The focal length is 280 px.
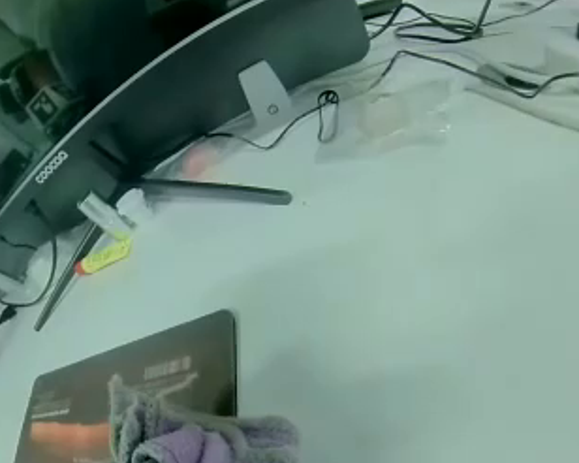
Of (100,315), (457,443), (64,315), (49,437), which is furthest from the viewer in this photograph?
(64,315)

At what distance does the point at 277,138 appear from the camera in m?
0.285

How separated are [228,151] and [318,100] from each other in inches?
4.04

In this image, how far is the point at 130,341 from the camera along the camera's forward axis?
0.559 feet

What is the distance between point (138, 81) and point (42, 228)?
258 mm

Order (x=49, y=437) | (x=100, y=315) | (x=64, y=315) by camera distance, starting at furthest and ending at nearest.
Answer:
1. (x=64, y=315)
2. (x=100, y=315)
3. (x=49, y=437)

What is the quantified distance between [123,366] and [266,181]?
0.180m

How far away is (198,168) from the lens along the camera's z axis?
292 millimetres

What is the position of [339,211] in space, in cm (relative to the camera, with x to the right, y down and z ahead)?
(3.0, -1.2, 18.6)

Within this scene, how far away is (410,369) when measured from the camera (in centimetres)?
10.8

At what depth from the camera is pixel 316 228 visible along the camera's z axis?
7.19 inches

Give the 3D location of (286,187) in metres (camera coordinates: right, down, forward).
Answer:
(-0.002, -0.033, 0.224)

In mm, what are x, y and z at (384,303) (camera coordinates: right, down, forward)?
(45, 31, 133)

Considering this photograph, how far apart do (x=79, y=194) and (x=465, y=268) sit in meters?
0.387

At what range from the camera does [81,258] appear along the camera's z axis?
0.922 feet

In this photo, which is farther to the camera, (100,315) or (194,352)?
(100,315)

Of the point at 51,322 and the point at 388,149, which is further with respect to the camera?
the point at 51,322

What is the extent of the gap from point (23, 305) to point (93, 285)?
21.7 cm

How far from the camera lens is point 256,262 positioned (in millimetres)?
180

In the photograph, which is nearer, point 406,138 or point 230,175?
point 406,138

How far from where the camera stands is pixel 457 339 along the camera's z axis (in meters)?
0.111

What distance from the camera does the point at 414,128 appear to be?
0.220 meters

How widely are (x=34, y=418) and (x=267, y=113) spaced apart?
39.1 centimetres
